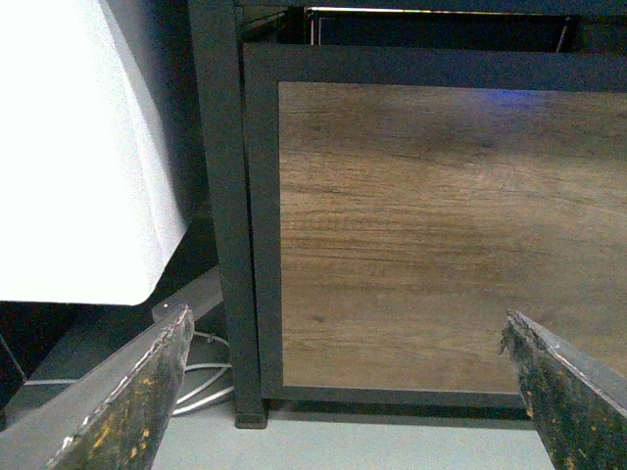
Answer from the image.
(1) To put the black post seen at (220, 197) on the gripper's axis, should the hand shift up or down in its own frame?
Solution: down
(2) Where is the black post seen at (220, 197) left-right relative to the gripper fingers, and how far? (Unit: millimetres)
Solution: 96 to the left
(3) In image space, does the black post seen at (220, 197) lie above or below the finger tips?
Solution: above
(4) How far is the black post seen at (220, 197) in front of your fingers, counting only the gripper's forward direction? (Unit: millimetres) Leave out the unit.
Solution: 265
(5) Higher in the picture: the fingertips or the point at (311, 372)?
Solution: the fingertips
